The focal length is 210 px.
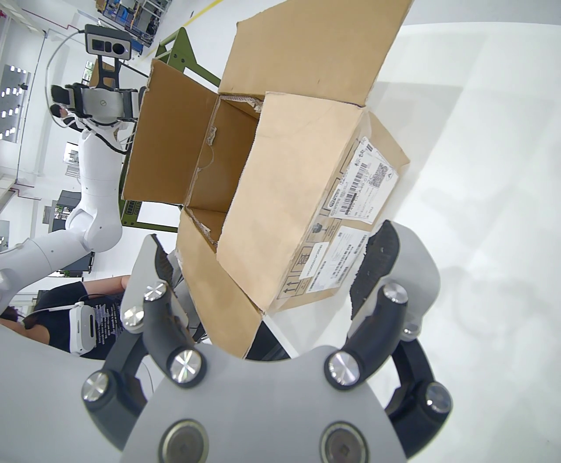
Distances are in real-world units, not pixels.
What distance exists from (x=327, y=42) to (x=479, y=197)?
0.802 feet

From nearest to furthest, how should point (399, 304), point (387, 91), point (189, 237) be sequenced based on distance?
point (399, 304), point (387, 91), point (189, 237)

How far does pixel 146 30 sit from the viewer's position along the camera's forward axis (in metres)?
4.498

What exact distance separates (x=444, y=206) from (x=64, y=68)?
24.888 ft

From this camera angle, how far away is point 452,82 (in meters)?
0.252

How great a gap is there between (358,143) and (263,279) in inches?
6.90

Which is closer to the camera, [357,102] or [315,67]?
[357,102]

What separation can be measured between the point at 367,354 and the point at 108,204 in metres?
0.635

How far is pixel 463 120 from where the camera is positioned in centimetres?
24.1

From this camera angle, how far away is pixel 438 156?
0.260 meters

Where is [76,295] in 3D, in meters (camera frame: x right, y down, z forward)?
(-0.750, 0.276, 0.760)

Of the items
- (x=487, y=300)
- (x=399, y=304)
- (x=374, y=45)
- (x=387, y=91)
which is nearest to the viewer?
(x=399, y=304)

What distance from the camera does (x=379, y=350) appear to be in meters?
0.062

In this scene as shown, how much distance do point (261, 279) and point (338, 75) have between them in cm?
22.5

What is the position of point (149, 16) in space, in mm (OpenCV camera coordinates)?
(-2802, -4774, 4386)

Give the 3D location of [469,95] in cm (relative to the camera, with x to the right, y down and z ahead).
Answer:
(25.3, -16.2, 23.7)

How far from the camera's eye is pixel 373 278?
0.287 ft

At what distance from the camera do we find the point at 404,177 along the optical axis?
0.290 meters

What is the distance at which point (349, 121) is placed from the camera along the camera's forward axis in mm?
182

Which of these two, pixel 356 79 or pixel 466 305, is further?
pixel 466 305

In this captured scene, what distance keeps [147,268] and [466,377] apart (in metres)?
0.344

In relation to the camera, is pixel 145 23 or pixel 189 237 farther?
pixel 145 23

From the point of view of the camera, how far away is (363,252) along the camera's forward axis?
32.6 centimetres
